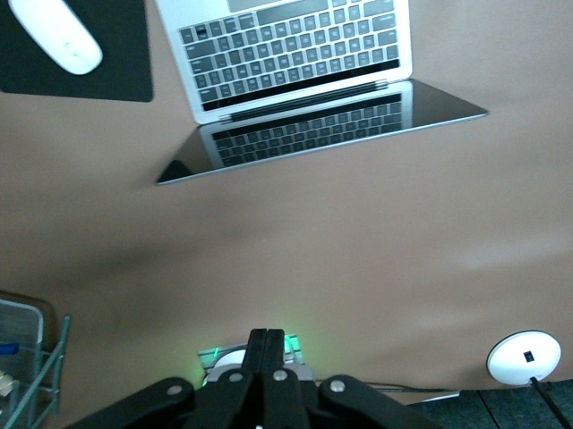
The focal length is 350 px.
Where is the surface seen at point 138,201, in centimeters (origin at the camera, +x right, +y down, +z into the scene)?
(-23.4, -2.6, 53.5)

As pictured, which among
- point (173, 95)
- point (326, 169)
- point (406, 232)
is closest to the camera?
point (173, 95)

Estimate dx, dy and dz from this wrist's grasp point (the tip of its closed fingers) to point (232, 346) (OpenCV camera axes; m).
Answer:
(-0.099, 0.184, 0.499)

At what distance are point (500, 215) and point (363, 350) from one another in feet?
1.15

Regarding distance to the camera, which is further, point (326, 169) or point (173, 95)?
point (326, 169)

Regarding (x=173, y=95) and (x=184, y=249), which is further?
(x=184, y=249)

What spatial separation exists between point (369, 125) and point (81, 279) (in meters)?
0.54

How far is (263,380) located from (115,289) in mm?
573

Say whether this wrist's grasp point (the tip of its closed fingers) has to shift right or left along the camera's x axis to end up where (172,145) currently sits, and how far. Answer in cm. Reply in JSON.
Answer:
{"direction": "left", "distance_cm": 15.9}

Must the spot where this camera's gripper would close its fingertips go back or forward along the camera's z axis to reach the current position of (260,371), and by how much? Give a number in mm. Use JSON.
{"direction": "back", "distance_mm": 39}

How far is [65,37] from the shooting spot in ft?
1.38

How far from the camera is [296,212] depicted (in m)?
0.55

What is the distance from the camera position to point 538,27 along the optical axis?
1.458 feet

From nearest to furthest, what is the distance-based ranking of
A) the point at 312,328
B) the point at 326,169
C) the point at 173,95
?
1. the point at 173,95
2. the point at 326,169
3. the point at 312,328

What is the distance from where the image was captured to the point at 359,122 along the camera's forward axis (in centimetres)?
36.4

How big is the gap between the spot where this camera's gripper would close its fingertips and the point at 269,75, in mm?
387

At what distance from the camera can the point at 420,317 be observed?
2.112ft

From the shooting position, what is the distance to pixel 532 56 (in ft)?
1.51

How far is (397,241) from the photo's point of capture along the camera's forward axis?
57.4 centimetres

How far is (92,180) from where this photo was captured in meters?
0.52

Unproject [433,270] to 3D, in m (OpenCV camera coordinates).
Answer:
(0.251, 0.091, 0.600)

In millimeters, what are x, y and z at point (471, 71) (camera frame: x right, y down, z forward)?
(247, -199, 466)

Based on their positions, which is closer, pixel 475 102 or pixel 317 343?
pixel 475 102

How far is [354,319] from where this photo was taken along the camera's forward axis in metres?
0.64

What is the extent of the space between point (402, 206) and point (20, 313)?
2.149ft

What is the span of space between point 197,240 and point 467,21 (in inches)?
19.42

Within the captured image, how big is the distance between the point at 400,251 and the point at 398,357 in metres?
0.25
